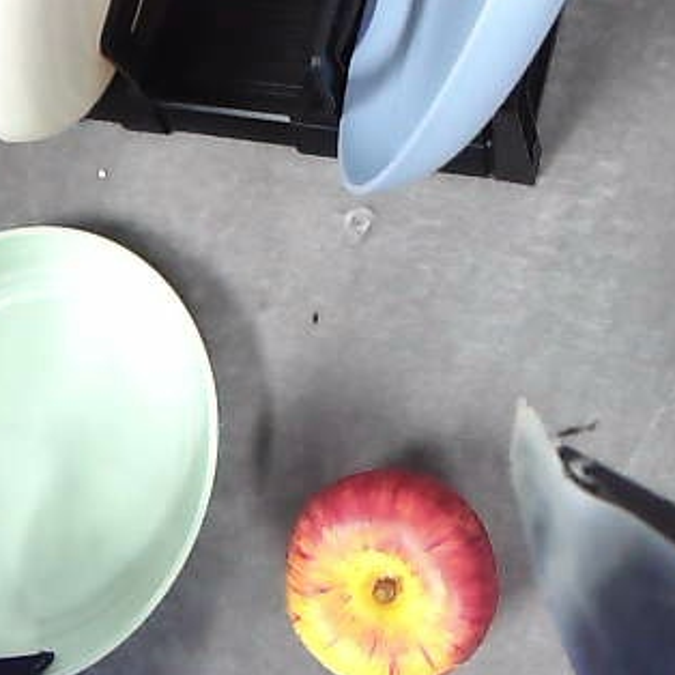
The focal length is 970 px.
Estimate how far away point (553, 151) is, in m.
0.385
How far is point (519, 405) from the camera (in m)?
0.366
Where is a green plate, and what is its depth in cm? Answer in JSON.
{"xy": [26, 392], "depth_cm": 44.8}
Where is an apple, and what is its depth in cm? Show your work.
Location: (390, 553)
Edges: (286, 579), (497, 579)
Size in the image = 497 - 286 = 211 px
True size ≈ 6.7 cm
Distance from the camera = focal length * true size / size in the image = 970 * 6.7 / 211 = 30.8 cm
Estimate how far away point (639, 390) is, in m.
0.352
